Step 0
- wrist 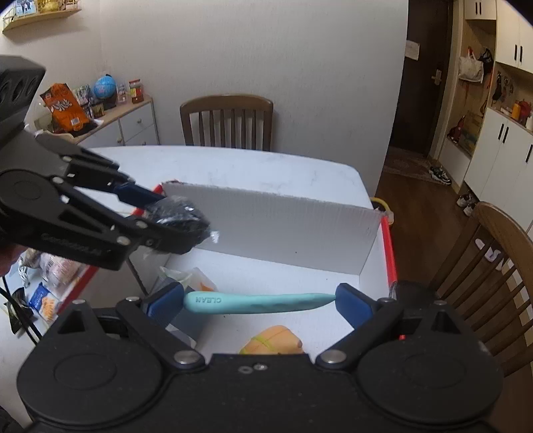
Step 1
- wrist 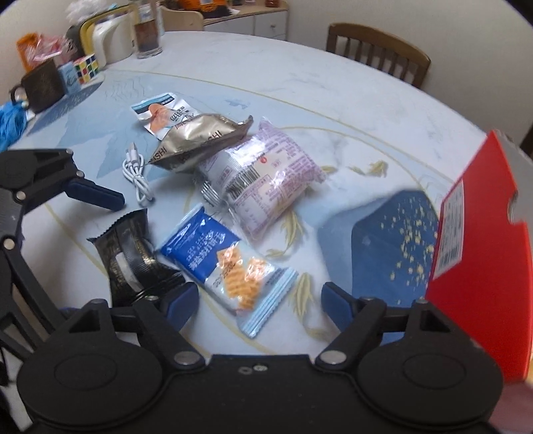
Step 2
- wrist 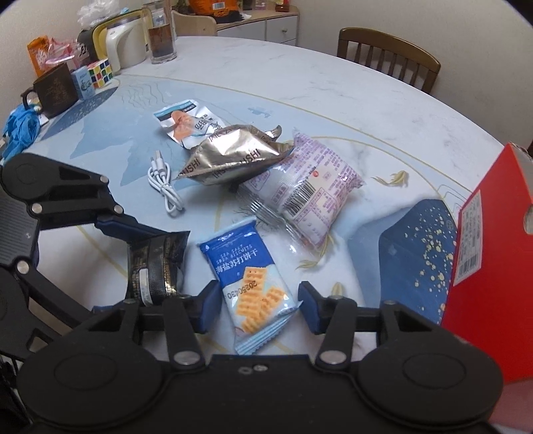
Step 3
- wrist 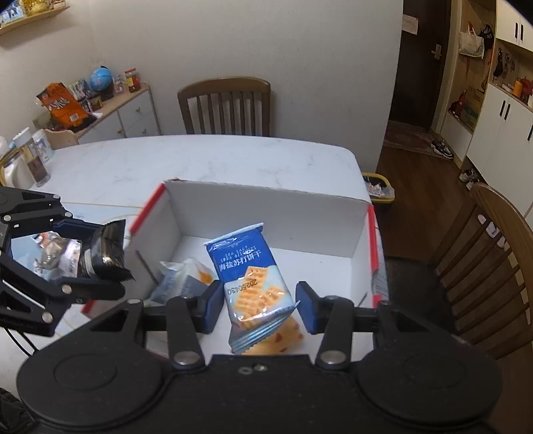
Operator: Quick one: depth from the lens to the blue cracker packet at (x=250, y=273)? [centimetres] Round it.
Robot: about 15 cm
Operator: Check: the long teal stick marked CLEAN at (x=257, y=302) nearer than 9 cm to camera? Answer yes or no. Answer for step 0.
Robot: no
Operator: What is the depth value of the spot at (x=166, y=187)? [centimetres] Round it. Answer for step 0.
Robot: about 30 cm
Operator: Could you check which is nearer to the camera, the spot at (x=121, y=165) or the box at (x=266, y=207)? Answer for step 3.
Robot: the box at (x=266, y=207)
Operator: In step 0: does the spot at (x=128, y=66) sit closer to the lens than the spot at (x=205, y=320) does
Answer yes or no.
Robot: no
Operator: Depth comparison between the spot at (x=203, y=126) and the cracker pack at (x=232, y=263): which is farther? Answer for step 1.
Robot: the spot at (x=203, y=126)
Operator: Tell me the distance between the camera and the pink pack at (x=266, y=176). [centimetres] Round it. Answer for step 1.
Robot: about 17 cm
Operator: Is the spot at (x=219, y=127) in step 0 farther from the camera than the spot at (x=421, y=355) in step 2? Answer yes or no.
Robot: yes
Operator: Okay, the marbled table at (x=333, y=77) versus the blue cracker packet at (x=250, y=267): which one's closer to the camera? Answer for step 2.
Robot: the blue cracker packet
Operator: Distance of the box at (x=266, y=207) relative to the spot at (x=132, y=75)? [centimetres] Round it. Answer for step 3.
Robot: about 127 cm
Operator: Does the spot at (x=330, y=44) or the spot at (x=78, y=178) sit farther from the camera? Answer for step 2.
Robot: the spot at (x=330, y=44)
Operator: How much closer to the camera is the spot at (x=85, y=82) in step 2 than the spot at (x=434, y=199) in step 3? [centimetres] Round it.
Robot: 124 cm
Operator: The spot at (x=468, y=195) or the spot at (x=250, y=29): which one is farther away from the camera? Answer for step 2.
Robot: the spot at (x=250, y=29)
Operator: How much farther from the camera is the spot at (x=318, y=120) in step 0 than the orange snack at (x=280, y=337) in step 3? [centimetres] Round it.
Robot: 88 cm
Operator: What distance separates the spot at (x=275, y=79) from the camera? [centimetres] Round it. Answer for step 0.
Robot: about 102 cm
